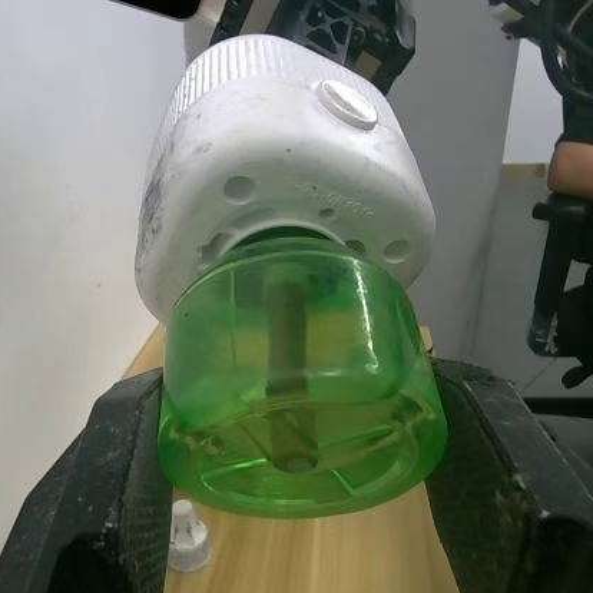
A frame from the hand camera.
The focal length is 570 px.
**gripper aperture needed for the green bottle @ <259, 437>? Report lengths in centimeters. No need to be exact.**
4

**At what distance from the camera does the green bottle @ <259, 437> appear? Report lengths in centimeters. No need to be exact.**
8

